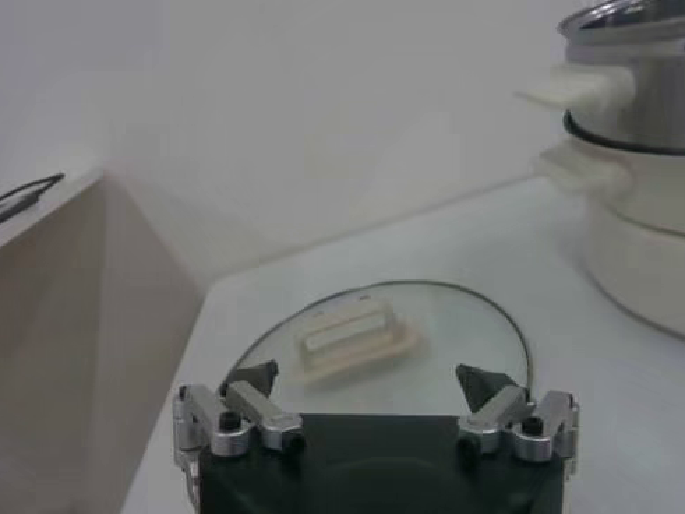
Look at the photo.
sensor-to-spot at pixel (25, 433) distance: 80.9 cm
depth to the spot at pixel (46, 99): 58.5 cm
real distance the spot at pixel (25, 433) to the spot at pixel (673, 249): 98.2 cm
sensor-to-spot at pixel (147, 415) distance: 80.2 cm
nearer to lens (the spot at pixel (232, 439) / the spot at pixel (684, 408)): The spot at pixel (232, 439)
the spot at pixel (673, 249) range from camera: 29.7 cm
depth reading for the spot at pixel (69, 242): 66.5 cm
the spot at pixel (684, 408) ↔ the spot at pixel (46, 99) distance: 72.7 cm
